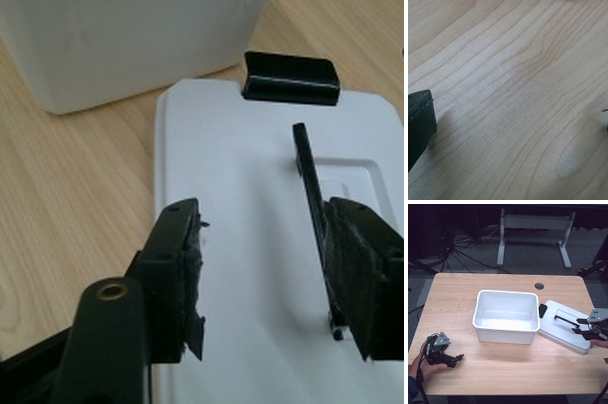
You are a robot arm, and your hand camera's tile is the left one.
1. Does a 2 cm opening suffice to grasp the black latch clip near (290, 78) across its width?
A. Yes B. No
B.
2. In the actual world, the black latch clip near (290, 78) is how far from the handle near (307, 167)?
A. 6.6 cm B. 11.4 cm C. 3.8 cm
A.
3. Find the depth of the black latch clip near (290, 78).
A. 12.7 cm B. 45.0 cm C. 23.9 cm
C.
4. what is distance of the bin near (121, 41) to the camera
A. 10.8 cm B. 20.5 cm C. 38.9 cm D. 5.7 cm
B.
